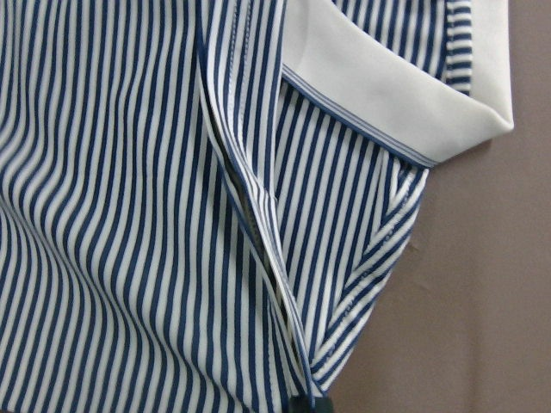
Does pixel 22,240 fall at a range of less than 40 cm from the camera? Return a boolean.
true
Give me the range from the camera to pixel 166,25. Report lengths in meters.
0.194
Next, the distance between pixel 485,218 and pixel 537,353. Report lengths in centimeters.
6.8
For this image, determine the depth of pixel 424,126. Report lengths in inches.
7.3
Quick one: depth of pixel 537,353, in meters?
0.188
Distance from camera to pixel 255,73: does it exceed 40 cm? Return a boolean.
false
